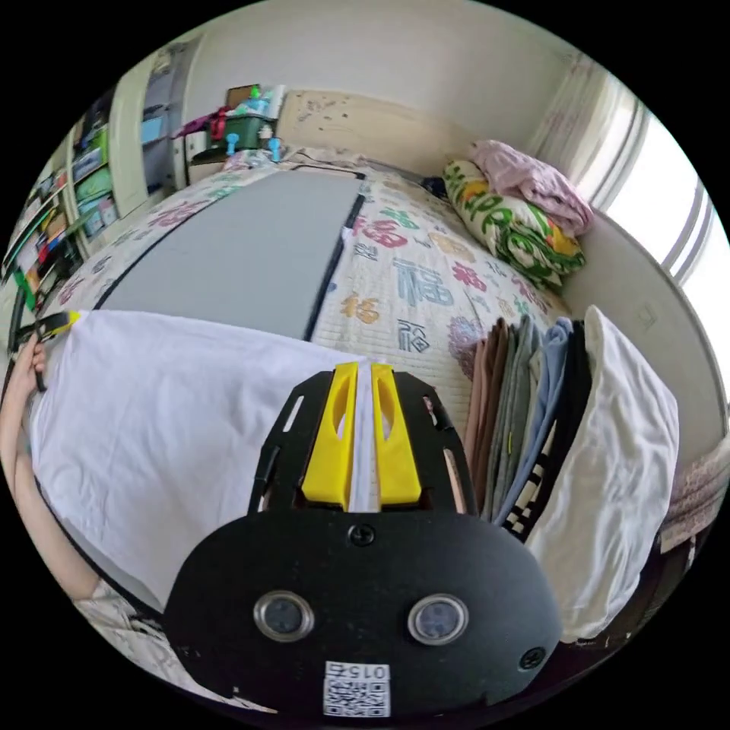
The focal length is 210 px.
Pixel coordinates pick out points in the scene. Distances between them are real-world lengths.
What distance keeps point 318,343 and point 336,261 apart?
24.6 centimetres

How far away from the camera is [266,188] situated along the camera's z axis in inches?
26.80

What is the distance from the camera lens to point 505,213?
2.449 ft

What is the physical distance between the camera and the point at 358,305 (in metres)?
0.429

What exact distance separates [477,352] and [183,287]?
2.160 feet

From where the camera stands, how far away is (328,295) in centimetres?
42.0

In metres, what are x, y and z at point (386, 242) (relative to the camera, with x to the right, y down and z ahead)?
(0.065, -0.408, 0.604)

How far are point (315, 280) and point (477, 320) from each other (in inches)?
16.69

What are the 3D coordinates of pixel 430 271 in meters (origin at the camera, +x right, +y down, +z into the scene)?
(0.194, -0.304, 0.590)

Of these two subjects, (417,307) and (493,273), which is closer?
(417,307)

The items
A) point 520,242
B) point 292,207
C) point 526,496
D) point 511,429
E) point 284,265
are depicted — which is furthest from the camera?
point 520,242

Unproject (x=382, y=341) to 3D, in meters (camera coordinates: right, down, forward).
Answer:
(0.032, -0.060, 0.402)

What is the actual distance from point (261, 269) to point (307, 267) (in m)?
0.101

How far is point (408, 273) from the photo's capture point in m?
0.547

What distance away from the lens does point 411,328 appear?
17.27 inches

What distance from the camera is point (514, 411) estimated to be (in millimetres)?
308

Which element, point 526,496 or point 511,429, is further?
point 511,429

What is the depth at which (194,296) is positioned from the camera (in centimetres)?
33.0

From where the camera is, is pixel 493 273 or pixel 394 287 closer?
pixel 394 287

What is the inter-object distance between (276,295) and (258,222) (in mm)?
357

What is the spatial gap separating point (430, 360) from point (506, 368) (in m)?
0.152

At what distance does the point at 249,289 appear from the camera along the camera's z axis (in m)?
0.369

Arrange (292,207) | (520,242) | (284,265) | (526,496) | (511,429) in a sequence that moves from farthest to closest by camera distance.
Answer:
(520,242) → (292,207) → (284,265) → (511,429) → (526,496)
